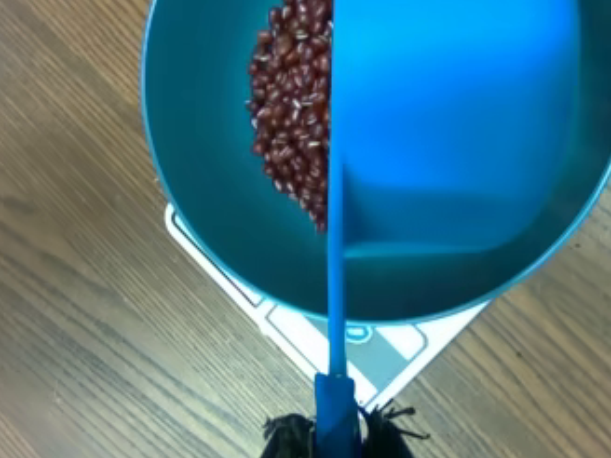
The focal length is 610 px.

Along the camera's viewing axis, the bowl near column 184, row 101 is twenty-four centimetres out.
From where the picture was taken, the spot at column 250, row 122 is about twenty-seven centimetres away.
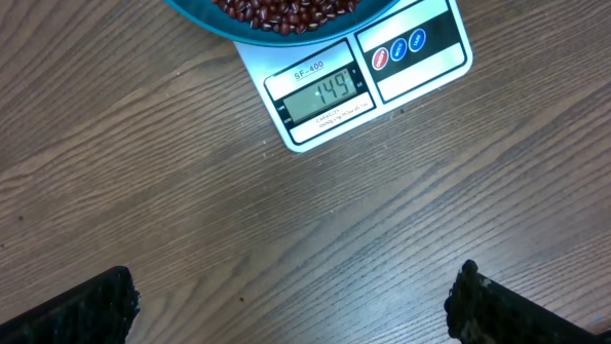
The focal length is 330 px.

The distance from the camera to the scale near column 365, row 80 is twenty-five centimetres.
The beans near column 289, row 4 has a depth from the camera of twenty centimetres.
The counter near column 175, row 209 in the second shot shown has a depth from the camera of twenty-nine centimetres.
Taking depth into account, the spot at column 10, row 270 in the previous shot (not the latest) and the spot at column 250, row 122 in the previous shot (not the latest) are twenty-two centimetres apart.
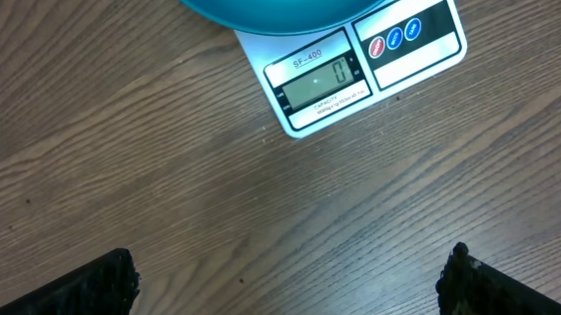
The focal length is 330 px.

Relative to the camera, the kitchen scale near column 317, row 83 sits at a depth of twenty-five centimetres.
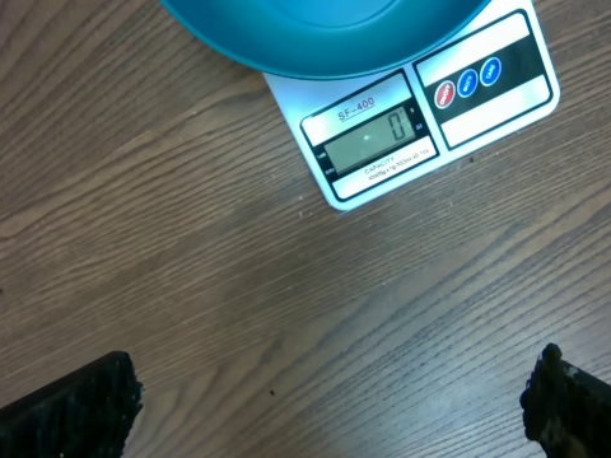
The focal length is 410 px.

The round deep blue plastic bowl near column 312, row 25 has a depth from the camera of twenty-three centimetres.
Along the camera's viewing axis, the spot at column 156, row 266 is thirty centimetres out.
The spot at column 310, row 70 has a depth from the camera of seventeen centimetres.
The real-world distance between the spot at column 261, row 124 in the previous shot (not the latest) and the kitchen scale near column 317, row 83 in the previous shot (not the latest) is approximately six centimetres.
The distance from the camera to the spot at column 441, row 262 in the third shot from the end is twenty-nine centimetres.
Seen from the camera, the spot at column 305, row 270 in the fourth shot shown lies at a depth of twenty-eight centimetres.
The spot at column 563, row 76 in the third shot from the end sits twenty-six centimetres from the camera.
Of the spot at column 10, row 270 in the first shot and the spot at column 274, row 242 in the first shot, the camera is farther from the spot at column 10, row 270 in the first shot.
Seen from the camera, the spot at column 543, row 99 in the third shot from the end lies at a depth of twenty-six centimetres.
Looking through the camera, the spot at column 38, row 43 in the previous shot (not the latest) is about twenty-eight centimetres away.
